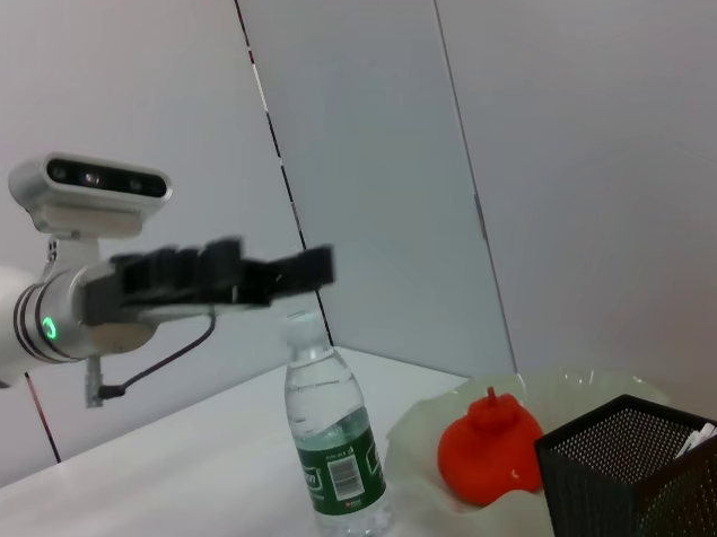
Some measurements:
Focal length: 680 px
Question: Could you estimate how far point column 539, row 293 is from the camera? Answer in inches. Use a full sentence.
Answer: In this image, the depth of point column 539, row 293 is roughly 25 inches.

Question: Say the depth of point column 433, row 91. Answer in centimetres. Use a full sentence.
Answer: The depth of point column 433, row 91 is 69 centimetres.

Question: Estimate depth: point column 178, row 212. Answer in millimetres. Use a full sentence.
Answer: From the lens, point column 178, row 212 is about 938 millimetres away.

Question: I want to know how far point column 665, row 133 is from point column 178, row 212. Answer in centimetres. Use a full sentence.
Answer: From point column 665, row 133 to point column 178, row 212 it is 65 centimetres.

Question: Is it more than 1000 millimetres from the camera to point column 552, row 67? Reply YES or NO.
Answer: NO

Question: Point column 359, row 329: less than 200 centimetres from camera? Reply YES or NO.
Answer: YES

